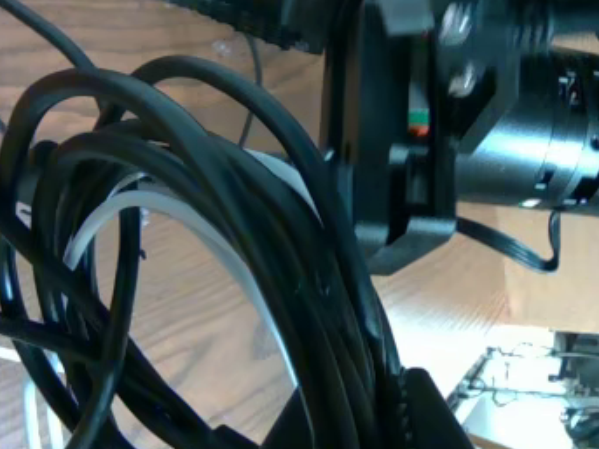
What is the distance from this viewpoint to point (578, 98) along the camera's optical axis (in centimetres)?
16.3

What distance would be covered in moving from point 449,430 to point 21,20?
376 mm

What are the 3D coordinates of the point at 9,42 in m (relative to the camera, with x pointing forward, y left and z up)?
(0.355, 0.171, 0.109)

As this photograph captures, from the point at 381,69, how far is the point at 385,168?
0.028m

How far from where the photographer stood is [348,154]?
0.152 meters

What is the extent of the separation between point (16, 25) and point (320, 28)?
24.8cm

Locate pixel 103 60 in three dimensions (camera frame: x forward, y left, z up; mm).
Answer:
(401, 132, 113)

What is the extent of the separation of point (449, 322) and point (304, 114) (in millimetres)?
398

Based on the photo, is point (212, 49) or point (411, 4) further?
point (212, 49)

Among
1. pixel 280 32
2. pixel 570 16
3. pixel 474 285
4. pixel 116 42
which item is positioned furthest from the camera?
pixel 474 285

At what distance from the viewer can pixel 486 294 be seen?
0.895 meters

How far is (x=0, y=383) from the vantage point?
1.161 ft

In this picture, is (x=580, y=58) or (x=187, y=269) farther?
(x=187, y=269)

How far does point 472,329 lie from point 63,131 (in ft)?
2.177

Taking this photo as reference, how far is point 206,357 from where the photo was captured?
468 mm

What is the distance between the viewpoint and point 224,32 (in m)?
0.482

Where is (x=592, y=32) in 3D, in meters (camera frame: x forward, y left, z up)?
(0.101, -0.056, 0.037)

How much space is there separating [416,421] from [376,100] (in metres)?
0.095

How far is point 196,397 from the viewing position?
1.509ft

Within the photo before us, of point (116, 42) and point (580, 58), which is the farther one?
point (116, 42)

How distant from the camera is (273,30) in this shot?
204 mm

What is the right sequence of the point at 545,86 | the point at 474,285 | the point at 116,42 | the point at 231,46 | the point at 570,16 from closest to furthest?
the point at 570,16 → the point at 545,86 → the point at 116,42 → the point at 231,46 → the point at 474,285

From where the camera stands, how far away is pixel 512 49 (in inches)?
4.32
